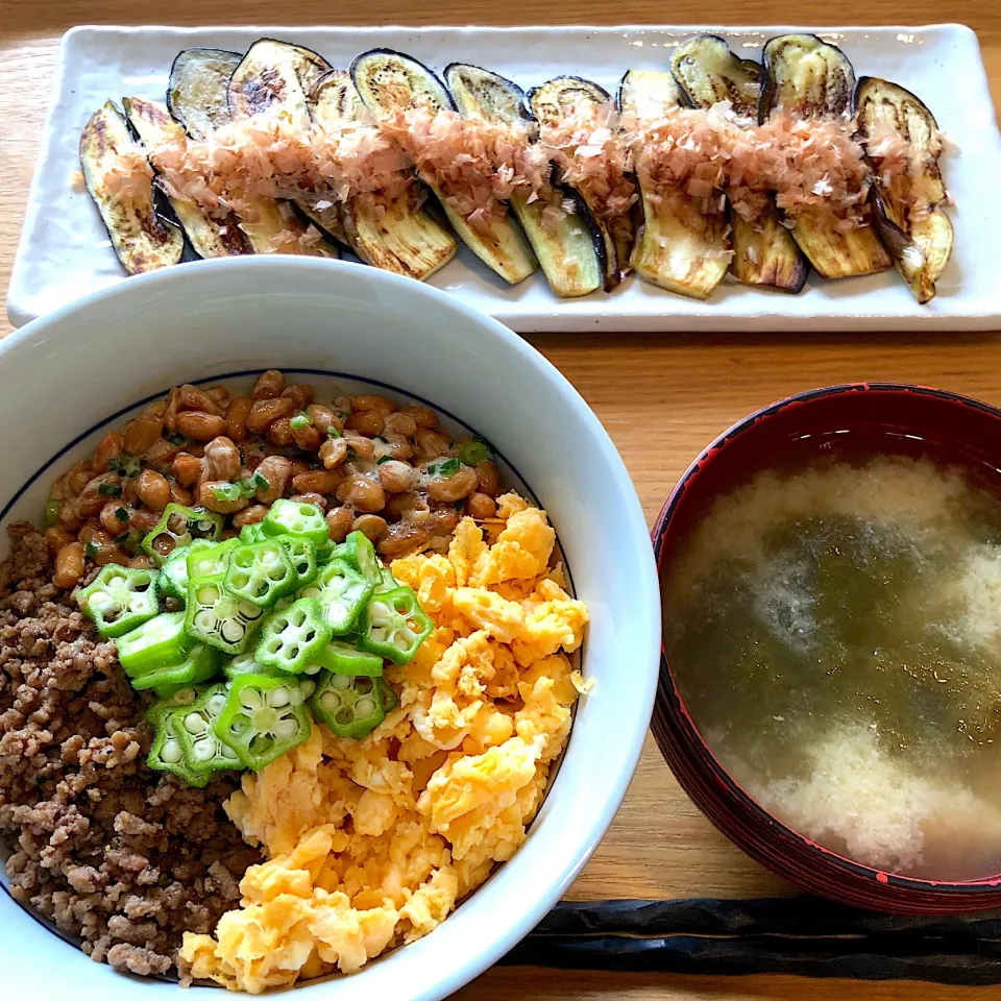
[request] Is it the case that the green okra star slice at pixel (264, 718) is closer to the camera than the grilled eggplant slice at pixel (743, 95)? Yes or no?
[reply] yes
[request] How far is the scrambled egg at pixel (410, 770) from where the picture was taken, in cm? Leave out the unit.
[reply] 33
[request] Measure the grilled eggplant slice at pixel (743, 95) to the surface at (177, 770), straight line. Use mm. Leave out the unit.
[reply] 322
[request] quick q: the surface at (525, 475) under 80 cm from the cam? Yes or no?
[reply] yes
